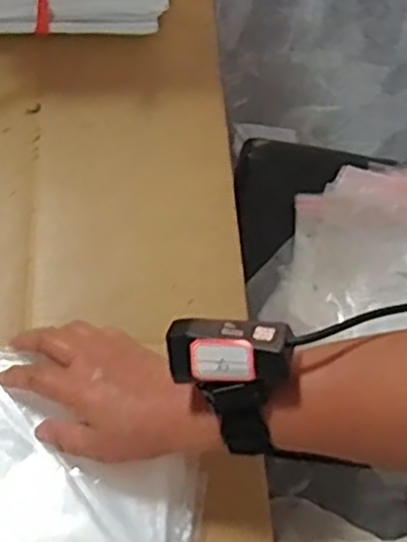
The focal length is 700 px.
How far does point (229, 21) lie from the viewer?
163.4 centimetres

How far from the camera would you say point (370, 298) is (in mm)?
928

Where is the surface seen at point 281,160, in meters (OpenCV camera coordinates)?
(0.113, -0.162, 1.009)

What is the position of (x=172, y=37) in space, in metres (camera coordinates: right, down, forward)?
(-0.031, -0.234, 0.671)

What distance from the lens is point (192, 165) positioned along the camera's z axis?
0.618m

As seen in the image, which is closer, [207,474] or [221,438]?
[221,438]

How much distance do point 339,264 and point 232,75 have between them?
0.766 m

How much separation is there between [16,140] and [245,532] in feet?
1.204

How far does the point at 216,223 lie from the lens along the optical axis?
0.594 m

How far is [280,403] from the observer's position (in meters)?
0.424

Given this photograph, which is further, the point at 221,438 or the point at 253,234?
the point at 253,234

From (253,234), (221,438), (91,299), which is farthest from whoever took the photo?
(253,234)

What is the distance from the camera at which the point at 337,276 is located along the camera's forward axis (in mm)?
943

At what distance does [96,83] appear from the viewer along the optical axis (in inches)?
25.44

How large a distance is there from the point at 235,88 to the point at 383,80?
358 millimetres

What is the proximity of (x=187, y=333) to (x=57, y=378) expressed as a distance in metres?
0.116

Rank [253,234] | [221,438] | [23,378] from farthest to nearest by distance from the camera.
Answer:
[253,234] > [23,378] > [221,438]

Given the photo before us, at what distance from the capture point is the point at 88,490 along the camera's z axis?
0.500 metres

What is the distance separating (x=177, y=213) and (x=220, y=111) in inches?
4.68

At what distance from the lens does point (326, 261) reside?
0.953m

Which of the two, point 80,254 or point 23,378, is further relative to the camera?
point 80,254

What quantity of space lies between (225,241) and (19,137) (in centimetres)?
21.2

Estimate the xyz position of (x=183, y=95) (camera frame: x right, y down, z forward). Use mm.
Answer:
(-19, -167, 648)
